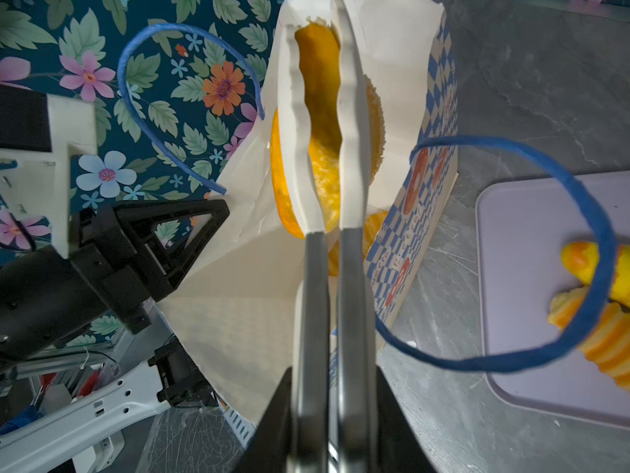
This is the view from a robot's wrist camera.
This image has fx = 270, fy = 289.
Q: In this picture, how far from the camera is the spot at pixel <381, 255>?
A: 170 millimetres.
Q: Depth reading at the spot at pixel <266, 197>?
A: 278 millimetres.
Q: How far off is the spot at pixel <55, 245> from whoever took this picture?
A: 170 millimetres.
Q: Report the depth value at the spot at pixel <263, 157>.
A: 251 millimetres.
